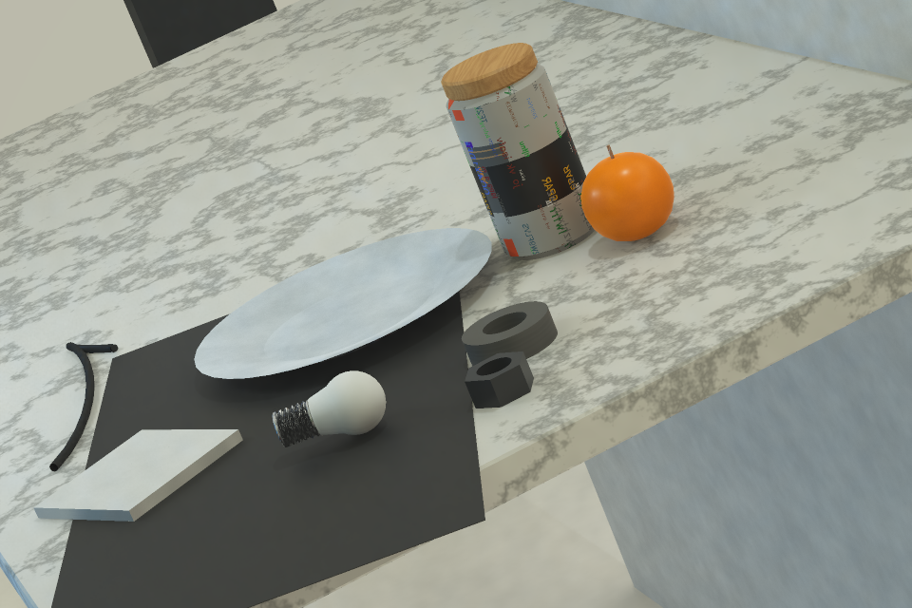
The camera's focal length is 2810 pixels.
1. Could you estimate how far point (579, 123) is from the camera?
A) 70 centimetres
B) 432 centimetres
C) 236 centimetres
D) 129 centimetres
C)
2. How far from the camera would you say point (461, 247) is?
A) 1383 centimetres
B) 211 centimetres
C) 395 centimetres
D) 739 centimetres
B)
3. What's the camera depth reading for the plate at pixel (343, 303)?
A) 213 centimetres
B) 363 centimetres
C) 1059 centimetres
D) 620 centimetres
A)
